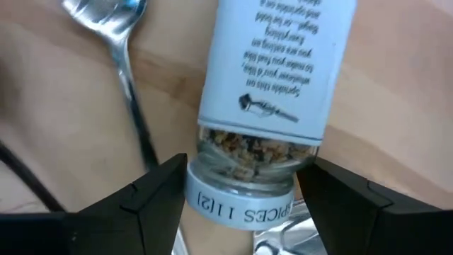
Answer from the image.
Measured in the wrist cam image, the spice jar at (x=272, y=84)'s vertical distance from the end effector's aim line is 4.3 cm up.
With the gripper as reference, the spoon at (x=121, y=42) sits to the left.
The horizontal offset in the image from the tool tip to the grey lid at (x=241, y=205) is 0.5 cm to the left.
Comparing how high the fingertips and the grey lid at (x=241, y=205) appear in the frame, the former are higher.
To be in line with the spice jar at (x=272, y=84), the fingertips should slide 0.4 cm to the right.
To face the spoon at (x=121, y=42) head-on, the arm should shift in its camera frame up.
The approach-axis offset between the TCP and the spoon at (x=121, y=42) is 1.1 cm.
